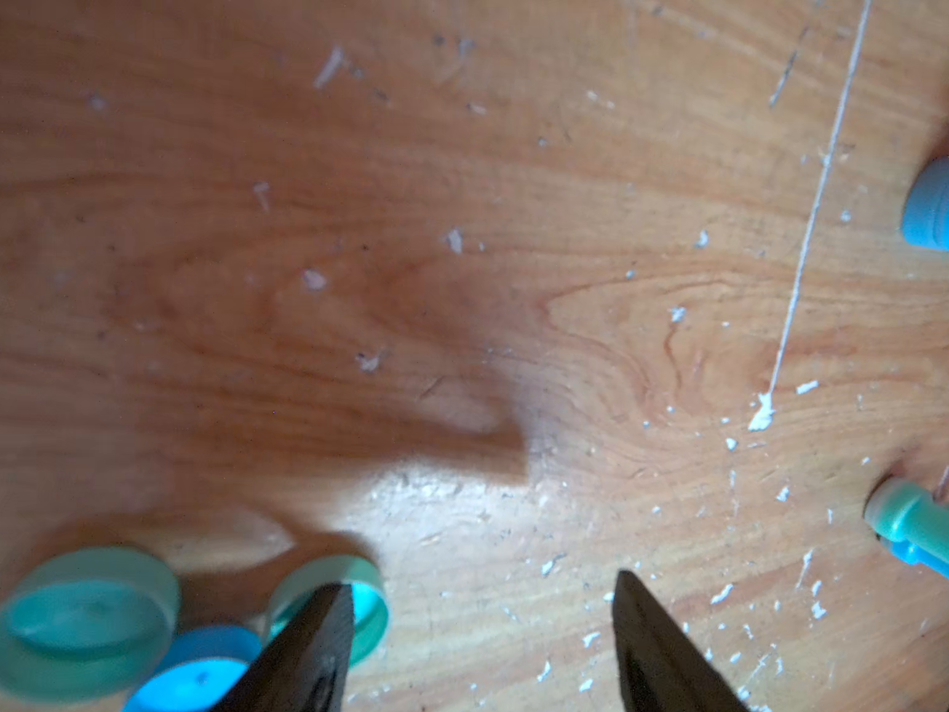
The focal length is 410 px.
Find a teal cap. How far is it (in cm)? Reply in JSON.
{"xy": [77, 637], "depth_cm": 7.6}
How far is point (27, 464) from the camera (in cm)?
6.7
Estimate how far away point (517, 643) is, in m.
0.127
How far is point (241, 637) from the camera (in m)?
0.088
